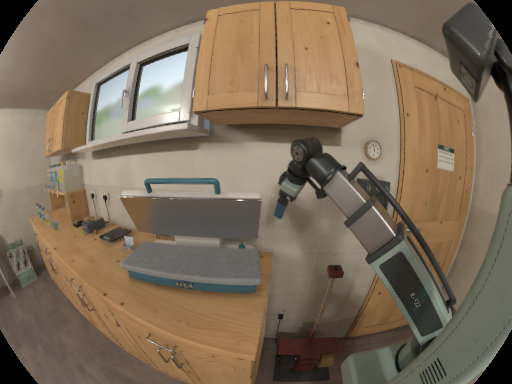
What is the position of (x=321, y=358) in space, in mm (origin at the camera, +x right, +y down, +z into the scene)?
(414, 1054, 692)

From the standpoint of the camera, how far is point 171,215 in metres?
0.642

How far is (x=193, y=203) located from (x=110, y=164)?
1.033 metres

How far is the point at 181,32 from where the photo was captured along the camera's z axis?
75.5cm

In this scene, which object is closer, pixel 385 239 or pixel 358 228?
pixel 385 239

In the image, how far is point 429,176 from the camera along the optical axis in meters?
0.681

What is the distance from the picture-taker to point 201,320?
0.442 metres

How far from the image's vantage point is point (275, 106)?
1.723 feet

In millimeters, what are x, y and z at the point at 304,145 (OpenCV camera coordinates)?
(114, -109, 391)

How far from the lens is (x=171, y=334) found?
361 millimetres

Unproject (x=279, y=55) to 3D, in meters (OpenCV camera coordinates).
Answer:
(0.083, -0.481, 0.482)

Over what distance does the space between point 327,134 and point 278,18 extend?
22.81 inches

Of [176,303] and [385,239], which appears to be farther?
[176,303]

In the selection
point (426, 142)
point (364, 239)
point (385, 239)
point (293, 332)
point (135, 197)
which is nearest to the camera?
point (385, 239)

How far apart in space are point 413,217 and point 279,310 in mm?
1057

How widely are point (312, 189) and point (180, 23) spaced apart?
137.9cm

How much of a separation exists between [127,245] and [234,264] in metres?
0.723

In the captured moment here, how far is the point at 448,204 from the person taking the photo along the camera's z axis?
66.9 centimetres

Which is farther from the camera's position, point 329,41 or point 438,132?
point 438,132

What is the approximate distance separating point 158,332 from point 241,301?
1.110 feet

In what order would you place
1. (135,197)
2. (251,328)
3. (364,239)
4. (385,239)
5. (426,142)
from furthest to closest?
(426,142) > (135,197) > (251,328) > (364,239) > (385,239)

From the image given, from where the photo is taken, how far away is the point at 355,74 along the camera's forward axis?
0.451 m

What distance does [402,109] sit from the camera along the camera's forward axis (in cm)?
64.6
